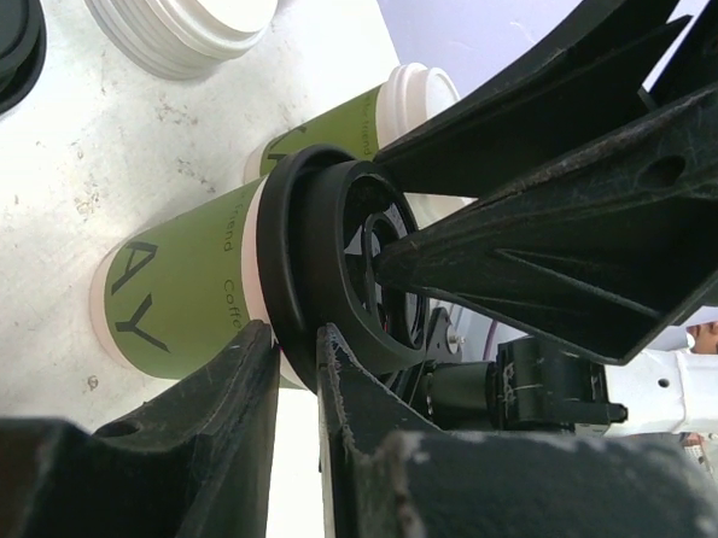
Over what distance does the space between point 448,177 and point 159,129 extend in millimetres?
150

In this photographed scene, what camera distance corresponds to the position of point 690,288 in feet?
0.462

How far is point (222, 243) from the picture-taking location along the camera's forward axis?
157mm

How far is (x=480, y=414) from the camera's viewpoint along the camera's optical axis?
44.1 centimetres

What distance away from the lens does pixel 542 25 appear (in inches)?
22.38

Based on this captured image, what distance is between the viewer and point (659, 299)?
0.149 m

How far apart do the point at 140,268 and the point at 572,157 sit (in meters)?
0.145

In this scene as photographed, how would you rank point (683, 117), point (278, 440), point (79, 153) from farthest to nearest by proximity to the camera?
1. point (278, 440)
2. point (79, 153)
3. point (683, 117)

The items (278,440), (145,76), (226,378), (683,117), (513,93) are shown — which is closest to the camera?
(226,378)

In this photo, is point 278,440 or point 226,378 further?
point 278,440

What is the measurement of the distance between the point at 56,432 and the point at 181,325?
145 millimetres

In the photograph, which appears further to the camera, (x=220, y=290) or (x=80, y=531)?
(x=220, y=290)

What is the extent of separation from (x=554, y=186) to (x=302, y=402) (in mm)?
231

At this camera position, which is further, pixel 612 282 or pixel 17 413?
pixel 17 413

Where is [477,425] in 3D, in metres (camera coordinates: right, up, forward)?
(0.098, -0.131, 0.446)

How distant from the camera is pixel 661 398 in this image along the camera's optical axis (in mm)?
385

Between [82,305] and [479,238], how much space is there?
0.159 meters

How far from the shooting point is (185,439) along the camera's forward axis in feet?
0.208

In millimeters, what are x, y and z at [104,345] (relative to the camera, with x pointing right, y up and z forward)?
(-106, -32, 208)

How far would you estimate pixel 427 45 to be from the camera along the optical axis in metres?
0.606

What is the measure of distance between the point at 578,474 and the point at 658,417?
0.410 metres

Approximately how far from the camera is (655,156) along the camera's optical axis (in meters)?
0.127

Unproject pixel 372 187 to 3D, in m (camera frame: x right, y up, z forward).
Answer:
(0.004, 0.027, 0.173)
